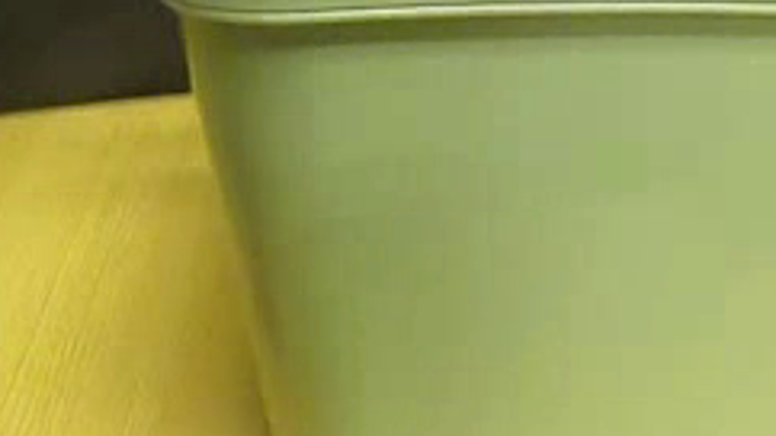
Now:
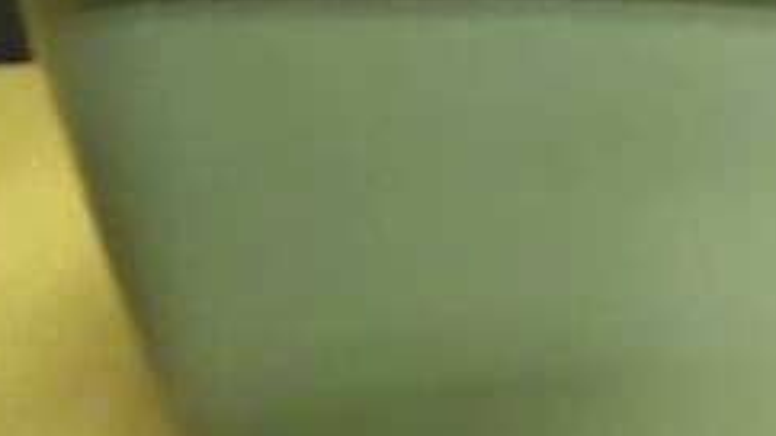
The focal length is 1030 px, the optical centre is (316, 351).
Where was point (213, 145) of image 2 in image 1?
[350, 165]
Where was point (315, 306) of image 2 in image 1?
[418, 287]
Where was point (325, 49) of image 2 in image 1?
[445, 90]
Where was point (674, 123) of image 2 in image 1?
[687, 132]
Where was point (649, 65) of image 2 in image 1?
[671, 93]
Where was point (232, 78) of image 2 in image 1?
[371, 113]
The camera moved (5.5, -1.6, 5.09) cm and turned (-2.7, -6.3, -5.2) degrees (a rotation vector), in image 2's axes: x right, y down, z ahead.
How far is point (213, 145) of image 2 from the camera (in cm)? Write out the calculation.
In image 1: (350, 165)
Lens distortion: too large to triangulate
Depth by eye ≈ 17.3 cm
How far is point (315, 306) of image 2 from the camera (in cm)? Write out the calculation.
In image 1: (418, 287)
Lens distortion: too large to triangulate
Depth by eye ≈ 19.6 cm
